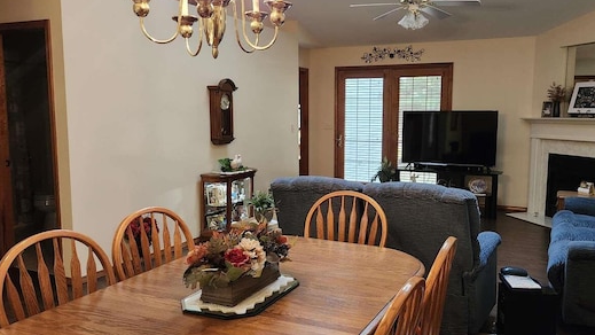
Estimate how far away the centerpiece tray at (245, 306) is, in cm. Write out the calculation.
Endpoints: (181, 307), (298, 284)
Real span ≈ 40.2 cm
Span in pixels = √((298 − 181)² + (307 − 284)²) = 119 px
Focal length ≈ 480 px
Depth = focal length × real span ÷ span in pixels = 480 × 40.2 ÷ 119 = 162.2 cm
